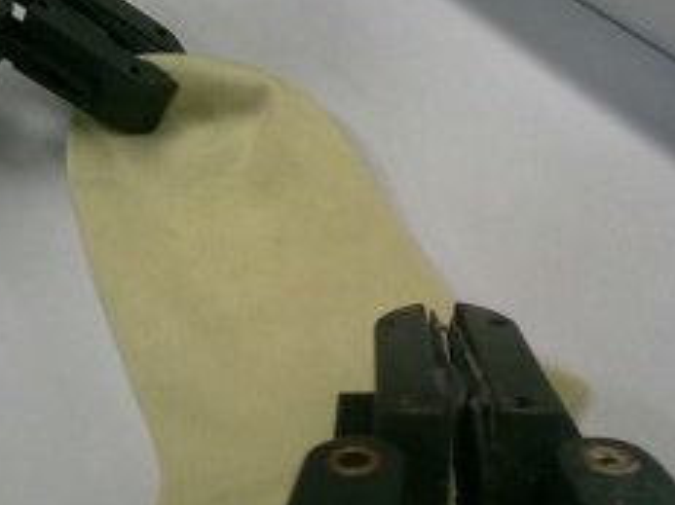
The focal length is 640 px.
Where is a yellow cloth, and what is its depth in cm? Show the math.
Position in the image: (255, 255)
Opposite edges: (125, 351), (373, 188)
Span in pixels = sqrt((373 - 125)**2 + (351 - 188)**2) = 297 px
Real span ~ 8.0 cm
Depth = focal length * real span / span in pixels = 640 * 8.0 / 297 = 17.2 cm
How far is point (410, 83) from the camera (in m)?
0.203
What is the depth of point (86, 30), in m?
0.173
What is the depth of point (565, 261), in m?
0.162
